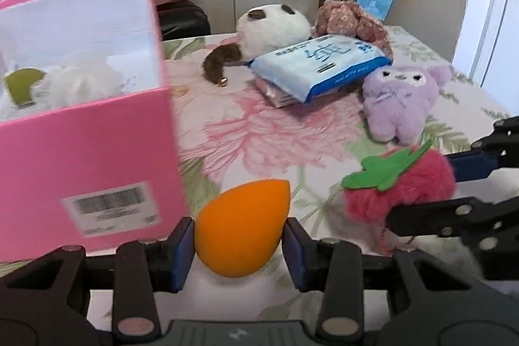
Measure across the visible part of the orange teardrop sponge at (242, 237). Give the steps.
Physical span: about 4.1 cm
Edges: (242, 185), (242, 276)
Span in pixels = 276 - 185 = 91 px
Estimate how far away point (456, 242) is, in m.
0.200
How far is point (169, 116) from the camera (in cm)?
15.7
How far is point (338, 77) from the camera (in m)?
0.294
